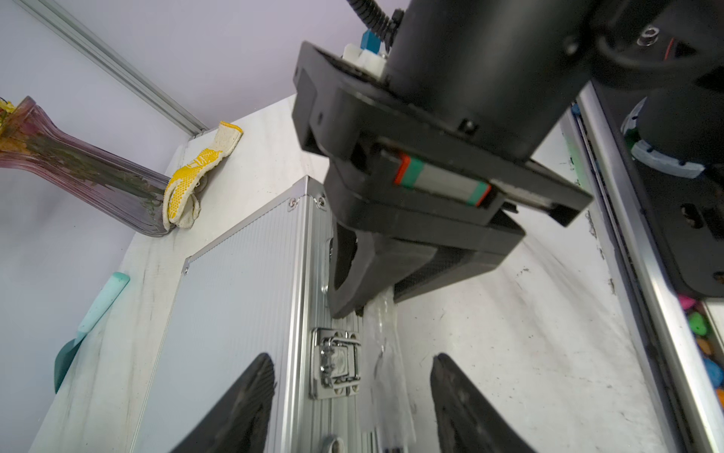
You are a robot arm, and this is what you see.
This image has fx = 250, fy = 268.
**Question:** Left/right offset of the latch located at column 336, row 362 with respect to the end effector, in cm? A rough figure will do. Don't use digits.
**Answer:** left by one centimetre

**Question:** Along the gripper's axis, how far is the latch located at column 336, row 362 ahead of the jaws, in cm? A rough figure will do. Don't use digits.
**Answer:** two centimetres

